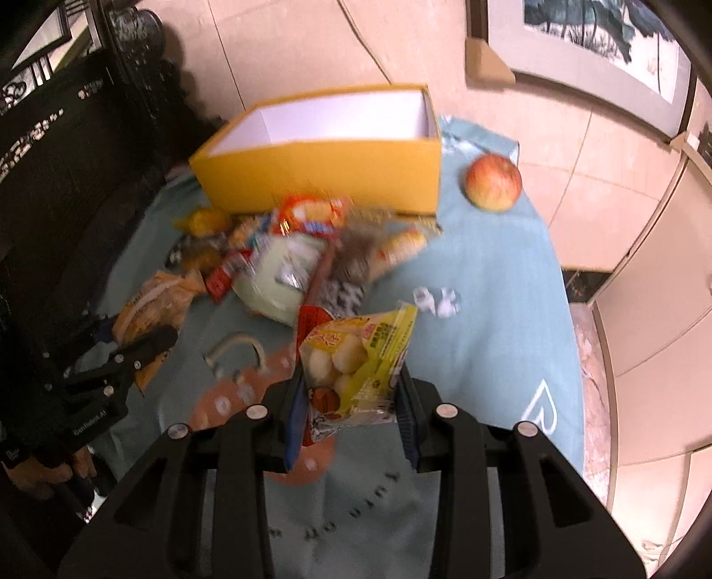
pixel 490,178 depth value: 28.3 centimetres
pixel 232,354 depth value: 27.3 centimetres
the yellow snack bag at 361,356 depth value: 10.1 centimetres
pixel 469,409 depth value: 20.9 centimetres
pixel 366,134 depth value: 45.1 centimetres
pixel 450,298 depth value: 27.4 centimetres
